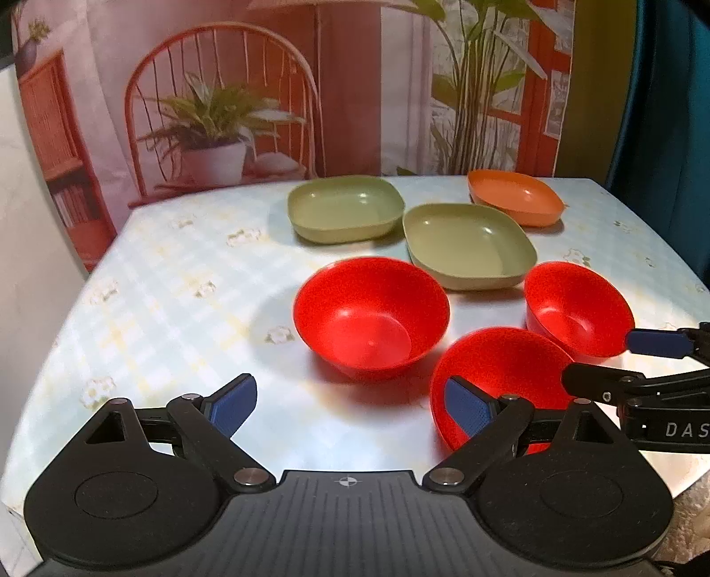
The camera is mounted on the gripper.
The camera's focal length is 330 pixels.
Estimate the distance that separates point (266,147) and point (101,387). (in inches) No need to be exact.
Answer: My estimate is 20 inches.
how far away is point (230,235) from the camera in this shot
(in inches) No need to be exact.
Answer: It's about 16 inches away.
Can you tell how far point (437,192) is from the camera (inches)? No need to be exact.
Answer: The depth is 19 inches.
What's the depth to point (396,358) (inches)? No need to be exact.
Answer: About 10 inches from the camera.
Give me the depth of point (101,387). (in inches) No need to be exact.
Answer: That's 10 inches.
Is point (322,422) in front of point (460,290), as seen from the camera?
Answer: Yes
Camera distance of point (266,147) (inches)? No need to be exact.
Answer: Close to 22 inches.
